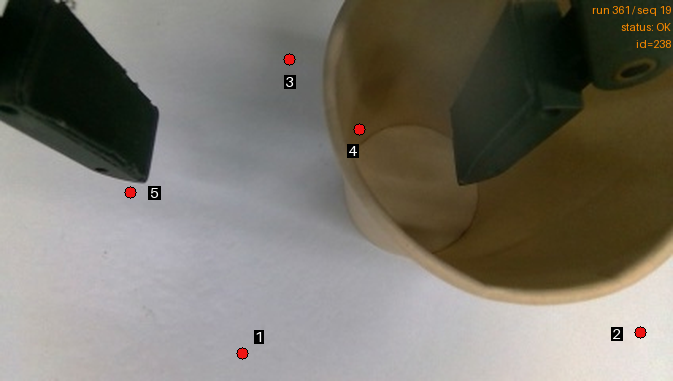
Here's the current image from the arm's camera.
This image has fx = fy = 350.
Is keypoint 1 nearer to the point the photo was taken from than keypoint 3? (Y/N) Y
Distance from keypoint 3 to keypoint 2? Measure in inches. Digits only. 7.2
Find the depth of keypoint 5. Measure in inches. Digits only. 5.3
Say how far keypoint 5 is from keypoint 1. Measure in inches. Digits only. 3.0
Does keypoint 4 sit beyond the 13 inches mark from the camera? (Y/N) N
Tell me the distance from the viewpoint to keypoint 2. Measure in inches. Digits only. 5.3
